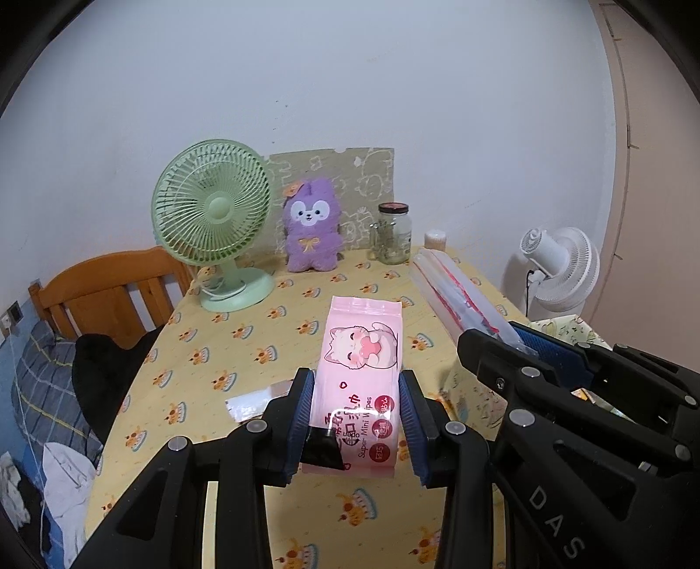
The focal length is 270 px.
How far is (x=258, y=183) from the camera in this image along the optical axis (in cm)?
40.2

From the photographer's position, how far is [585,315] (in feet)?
3.345

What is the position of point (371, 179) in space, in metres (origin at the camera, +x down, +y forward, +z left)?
(-0.326, 0.640, -0.046)

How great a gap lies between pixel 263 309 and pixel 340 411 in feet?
1.388

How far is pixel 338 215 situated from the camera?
60.5cm

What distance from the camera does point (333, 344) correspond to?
0.421ft

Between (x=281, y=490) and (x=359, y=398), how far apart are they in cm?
19.1

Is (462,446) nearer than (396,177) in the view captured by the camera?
Yes

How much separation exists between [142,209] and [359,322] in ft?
2.538

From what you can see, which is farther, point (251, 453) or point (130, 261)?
point (130, 261)

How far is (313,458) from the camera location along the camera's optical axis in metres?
0.097

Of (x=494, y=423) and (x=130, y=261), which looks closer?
(x=494, y=423)

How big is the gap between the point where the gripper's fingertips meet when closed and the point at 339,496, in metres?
0.169

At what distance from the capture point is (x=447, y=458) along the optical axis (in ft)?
0.214

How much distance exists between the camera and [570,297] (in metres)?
0.596

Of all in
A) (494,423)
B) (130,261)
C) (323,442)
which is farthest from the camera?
(130,261)

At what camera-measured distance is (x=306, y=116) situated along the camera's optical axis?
1.730 feet

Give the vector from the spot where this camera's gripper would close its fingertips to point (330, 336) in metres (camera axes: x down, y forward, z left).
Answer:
(-0.020, 0.001, 0.011)

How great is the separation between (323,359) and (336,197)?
61.0 cm

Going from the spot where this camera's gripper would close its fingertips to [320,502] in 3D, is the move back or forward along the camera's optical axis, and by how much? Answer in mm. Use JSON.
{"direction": "forward", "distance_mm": 75}

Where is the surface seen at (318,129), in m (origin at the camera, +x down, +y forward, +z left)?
(-0.430, 0.551, 0.084)

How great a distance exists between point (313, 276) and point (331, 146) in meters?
0.329

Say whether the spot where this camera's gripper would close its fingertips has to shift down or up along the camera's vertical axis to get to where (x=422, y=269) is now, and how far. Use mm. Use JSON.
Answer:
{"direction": "up", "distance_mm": 57}

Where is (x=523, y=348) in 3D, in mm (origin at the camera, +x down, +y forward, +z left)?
(20, 107, -79)

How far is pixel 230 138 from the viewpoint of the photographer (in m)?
0.518

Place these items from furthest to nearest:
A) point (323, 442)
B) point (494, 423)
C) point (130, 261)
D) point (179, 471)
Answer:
point (130, 261), point (494, 423), point (323, 442), point (179, 471)

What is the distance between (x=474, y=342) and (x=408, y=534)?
199 mm
